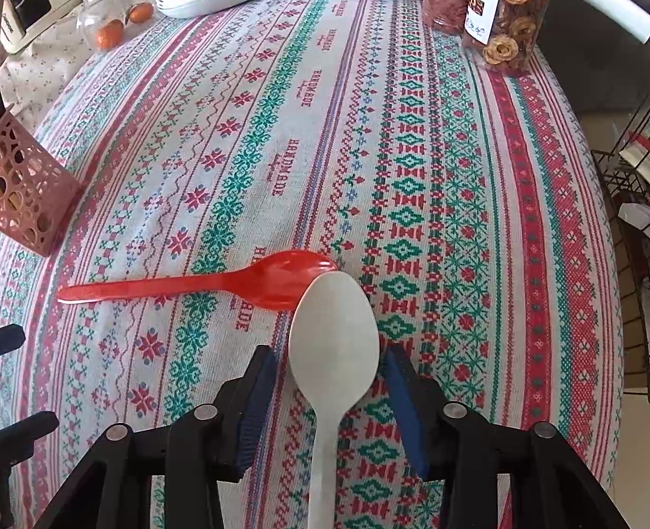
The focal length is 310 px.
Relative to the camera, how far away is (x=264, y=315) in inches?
5.37

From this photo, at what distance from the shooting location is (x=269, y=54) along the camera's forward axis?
210 millimetres

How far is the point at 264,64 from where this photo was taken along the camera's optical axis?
0.206m

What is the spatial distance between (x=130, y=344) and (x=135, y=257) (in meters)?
0.050

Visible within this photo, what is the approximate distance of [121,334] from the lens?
0.141 m

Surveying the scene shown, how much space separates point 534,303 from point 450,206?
0.064 meters

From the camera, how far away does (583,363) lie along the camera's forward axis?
0.339ft

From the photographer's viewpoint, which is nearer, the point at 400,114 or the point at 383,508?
the point at 383,508

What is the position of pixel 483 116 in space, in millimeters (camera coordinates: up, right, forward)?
(97, 102, 166)

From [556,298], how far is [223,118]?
8.88 inches

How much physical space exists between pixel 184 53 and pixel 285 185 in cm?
21.8

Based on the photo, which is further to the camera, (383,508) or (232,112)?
(232,112)

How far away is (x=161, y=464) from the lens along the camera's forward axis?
0.061 meters

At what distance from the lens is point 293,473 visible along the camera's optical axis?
109mm

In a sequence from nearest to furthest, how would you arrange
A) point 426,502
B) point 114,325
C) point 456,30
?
1. point 426,502
2. point 114,325
3. point 456,30

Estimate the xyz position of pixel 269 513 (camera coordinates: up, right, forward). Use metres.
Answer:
(-0.107, -0.025, 0.102)

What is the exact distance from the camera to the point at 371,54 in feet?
0.646
